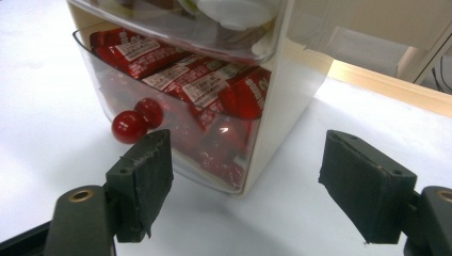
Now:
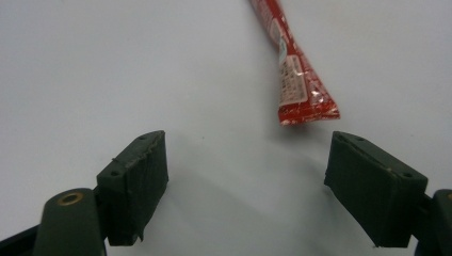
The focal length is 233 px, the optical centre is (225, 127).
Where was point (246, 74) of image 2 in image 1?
out of view
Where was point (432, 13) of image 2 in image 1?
out of view
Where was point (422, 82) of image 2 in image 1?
out of view
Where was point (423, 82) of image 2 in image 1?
out of view
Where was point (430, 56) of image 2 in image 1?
out of view
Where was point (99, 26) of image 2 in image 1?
out of view
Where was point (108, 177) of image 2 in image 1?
on the gripper
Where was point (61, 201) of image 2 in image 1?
on the gripper
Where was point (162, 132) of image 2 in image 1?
on the gripper
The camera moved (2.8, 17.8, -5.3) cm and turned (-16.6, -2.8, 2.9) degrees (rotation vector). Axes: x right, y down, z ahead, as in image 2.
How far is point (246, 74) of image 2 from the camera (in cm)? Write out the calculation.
Same point in image 1: out of view, so can't triangulate
Depth ≈ 13.9 cm
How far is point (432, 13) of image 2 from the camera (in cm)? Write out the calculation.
Same point in image 1: out of view, so can't triangulate
Depth ≈ 16.6 cm
